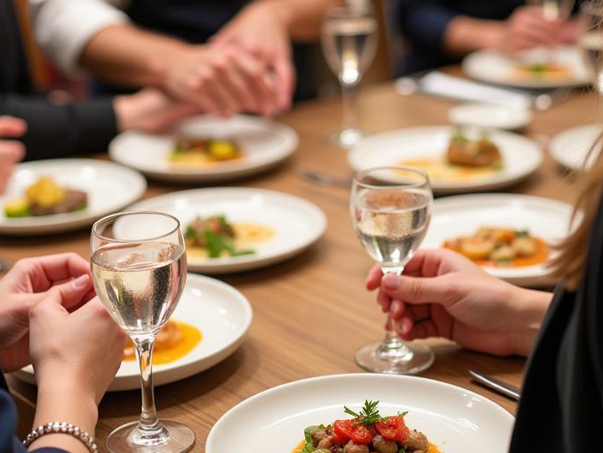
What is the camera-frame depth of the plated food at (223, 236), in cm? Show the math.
Edges: (184, 240), (273, 231)
Actual size across the view ≈ 13.6 cm
Size in pixels = √((273 − 184)² + (240 − 231)²) = 89 px
Focal length ≈ 1120 px
Depth = focal length × actual size ÷ size in pixels = 1120 × 13.6 ÷ 89 = 171.1 cm
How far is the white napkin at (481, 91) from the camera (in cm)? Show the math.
Edges: (417, 80), (531, 106)
Actual size across the view ≈ 26.8 cm
Size in pixels = √((531 − 417)² + (106 − 80)²) = 117 px
Depth = focal length × actual size ÷ size in pixels = 1120 × 26.8 ÷ 117 = 256.5 cm
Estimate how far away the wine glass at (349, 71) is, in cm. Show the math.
Edges: (348, 14), (348, 148)
Actual size across the view ≈ 26.8 cm
Size in pixels = 148 − 14 = 134 px
Depth = focal length × actual size ÷ size in pixels = 1120 × 26.8 ÷ 134 = 224.0 cm
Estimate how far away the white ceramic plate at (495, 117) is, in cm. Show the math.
Edges: (448, 113), (531, 119)
Actual size across the view ≈ 17.2 cm
Size in pixels = √((531 − 448)² + (119 − 113)²) = 83 px
Depth = focal length × actual size ÷ size in pixels = 1120 × 17.2 ÷ 83 = 232.1 cm
